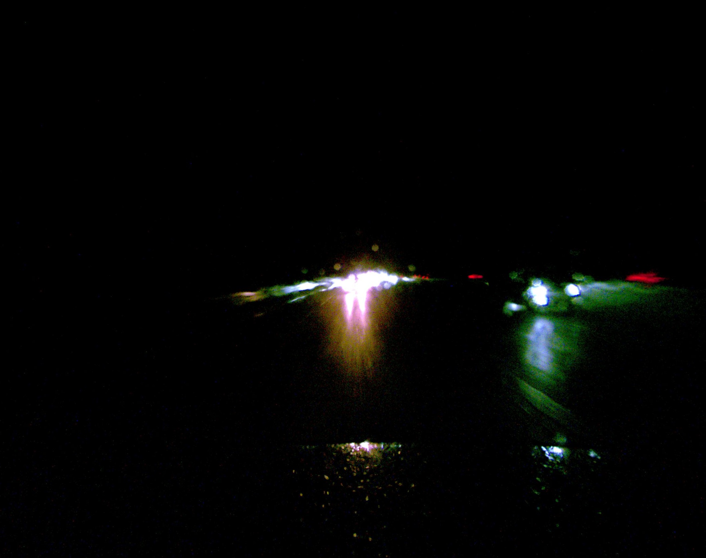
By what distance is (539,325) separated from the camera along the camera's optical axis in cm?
959

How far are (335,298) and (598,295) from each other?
54.2 ft

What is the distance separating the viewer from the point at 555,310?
41.9 ft

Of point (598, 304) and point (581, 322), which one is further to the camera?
point (598, 304)

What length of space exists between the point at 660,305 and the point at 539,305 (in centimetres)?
458

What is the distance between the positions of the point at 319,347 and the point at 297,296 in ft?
60.5

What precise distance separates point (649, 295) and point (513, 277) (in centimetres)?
698

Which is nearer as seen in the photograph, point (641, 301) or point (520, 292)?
point (520, 292)

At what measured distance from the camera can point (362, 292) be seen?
2941 centimetres

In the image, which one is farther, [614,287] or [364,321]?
[614,287]

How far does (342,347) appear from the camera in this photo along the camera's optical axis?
300 inches

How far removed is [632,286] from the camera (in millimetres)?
16664

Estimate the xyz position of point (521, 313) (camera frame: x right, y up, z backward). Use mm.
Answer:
(6399, -1323, -12042)

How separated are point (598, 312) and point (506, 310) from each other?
3.09m

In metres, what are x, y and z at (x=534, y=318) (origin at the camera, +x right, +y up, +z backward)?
(6.23, -1.37, -10.87)

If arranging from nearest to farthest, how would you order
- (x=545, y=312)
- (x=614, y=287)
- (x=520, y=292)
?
1. (x=545, y=312)
2. (x=520, y=292)
3. (x=614, y=287)

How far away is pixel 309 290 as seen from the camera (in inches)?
1307

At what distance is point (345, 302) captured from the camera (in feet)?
67.2

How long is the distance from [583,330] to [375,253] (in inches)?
323

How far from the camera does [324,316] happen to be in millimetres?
13258

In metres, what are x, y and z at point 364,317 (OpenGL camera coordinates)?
(0.44, -1.52, -12.48)

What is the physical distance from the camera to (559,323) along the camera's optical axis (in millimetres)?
9809

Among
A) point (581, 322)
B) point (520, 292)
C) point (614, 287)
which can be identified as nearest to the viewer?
point (581, 322)
